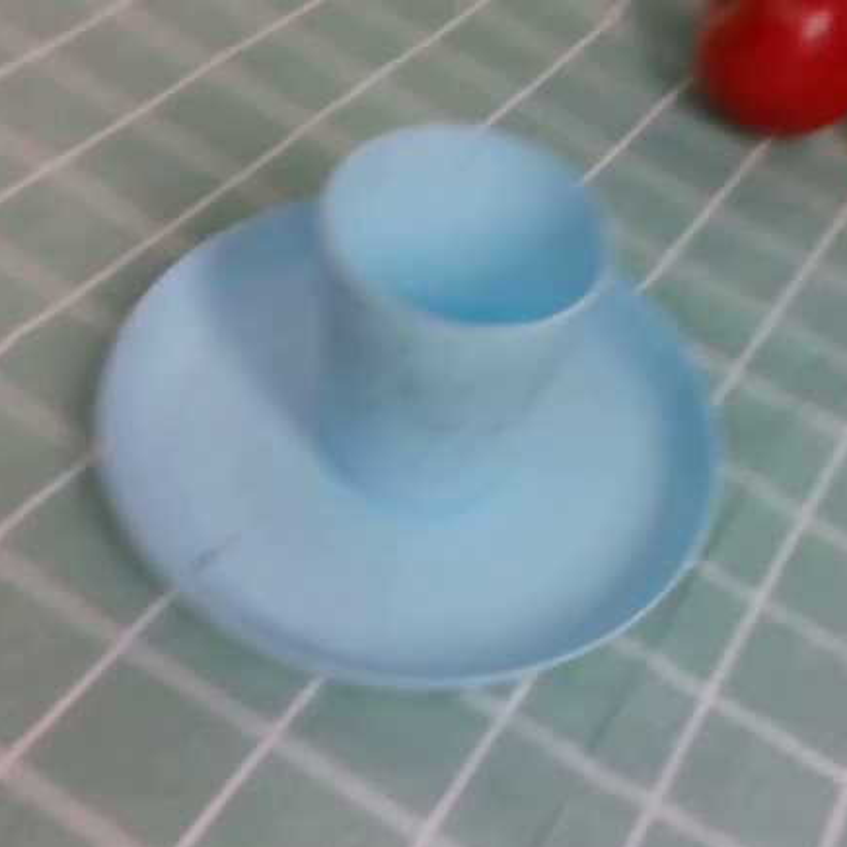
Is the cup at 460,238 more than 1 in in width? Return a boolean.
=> True
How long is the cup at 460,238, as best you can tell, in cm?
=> About 11.3 cm.
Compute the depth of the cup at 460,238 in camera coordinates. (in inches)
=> About 13.7 in.
